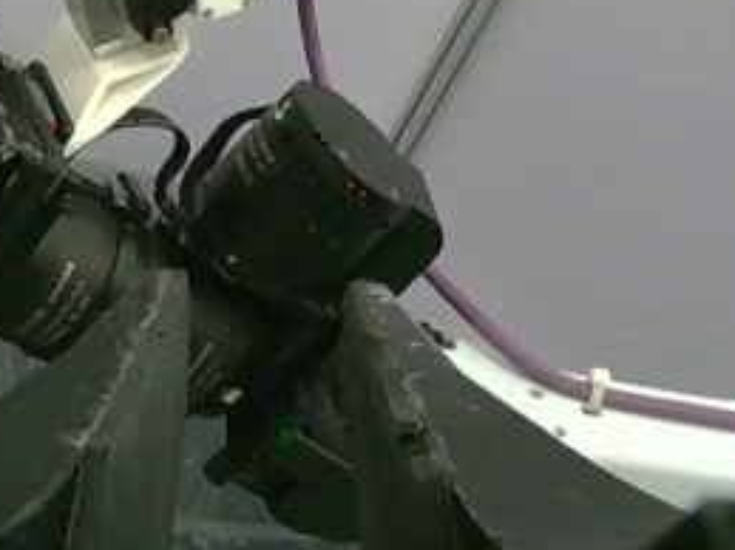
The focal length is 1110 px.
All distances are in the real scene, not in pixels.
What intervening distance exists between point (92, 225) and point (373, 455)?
0.824 ft

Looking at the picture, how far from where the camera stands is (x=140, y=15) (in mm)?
293

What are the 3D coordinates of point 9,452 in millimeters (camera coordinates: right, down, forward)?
(-28, 14, 85)

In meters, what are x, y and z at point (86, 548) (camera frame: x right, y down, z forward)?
(-0.020, 0.019, 0.079)

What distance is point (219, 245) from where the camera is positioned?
13.44 inches

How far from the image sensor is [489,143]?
1230 mm

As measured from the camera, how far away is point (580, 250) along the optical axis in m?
1.144

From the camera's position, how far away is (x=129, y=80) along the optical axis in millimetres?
306

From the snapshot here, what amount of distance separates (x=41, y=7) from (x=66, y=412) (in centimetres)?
90.6

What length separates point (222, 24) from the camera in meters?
1.056

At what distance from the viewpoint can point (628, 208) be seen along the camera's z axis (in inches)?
43.41

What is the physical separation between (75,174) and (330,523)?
15.1 cm

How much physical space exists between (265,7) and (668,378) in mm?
523

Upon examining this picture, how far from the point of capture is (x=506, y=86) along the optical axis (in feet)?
3.978

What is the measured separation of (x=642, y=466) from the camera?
1.369 feet

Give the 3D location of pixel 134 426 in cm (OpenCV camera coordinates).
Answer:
(-2.0, 1.3, 9.7)

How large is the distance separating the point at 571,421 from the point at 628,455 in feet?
0.075
